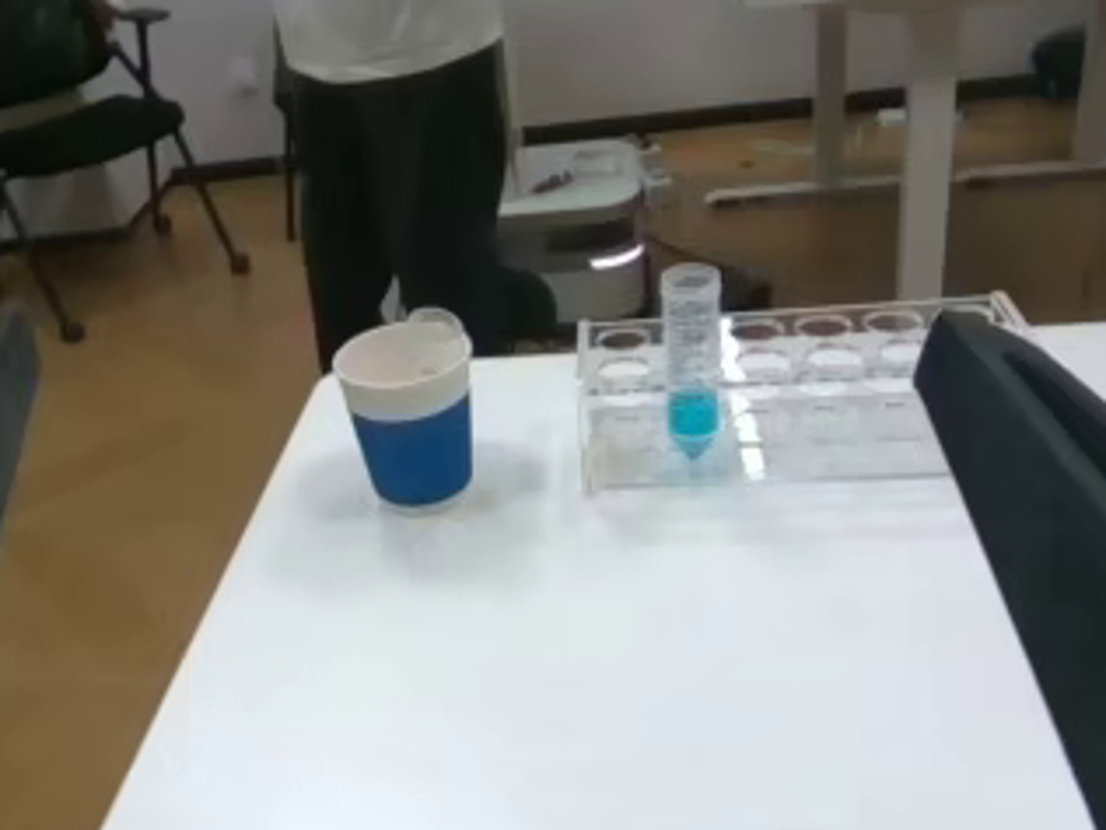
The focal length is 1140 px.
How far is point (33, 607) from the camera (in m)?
1.85
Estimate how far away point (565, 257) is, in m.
2.33
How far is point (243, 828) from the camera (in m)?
0.48
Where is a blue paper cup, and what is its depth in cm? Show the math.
Pixel: (404, 362)
Edge pixels: (393, 329), (451, 501)
Span in the image = sqrt((451 - 393)^2 + (501 - 329)^2) = 182 px
Physical span ≈ 10.5 cm
Distance = focal length * physical span / span in the image = 1140 * 10.5 / 182 = 65.8 cm
